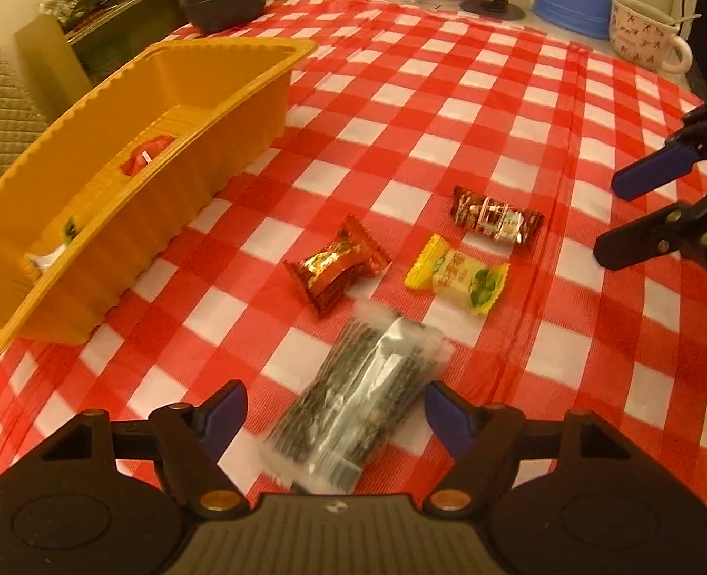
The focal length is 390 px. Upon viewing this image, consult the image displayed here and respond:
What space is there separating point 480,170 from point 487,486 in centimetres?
21.2

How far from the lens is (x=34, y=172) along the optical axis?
249 millimetres

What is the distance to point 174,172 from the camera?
0.641 ft

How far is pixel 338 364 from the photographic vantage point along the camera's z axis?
160mm

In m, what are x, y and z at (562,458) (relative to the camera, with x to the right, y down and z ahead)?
(0.044, 0.036, 0.069)

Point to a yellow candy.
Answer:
[460, 274]

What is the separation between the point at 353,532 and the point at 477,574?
20 mm

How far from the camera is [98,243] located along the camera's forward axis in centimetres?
17.1

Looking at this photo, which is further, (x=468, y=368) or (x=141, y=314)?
(x=141, y=314)

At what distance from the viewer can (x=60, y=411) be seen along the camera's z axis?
17.7 cm

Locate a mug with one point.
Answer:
[644,34]

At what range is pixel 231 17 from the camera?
0.44m

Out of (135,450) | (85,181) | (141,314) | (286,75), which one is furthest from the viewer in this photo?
(85,181)

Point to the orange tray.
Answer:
(99, 242)

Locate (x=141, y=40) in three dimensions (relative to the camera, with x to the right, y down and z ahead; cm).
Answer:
(-74.2, -88.4, 104.4)

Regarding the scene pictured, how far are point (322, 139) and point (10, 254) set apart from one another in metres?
0.29

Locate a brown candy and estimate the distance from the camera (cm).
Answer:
(496, 217), 19.5 cm

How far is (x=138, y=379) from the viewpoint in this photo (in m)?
0.18

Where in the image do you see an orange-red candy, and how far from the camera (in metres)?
(339, 264), 0.188 metres

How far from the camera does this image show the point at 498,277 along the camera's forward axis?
0.602 feet

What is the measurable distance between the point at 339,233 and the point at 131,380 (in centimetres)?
13.8

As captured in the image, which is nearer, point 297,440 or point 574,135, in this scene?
point 297,440
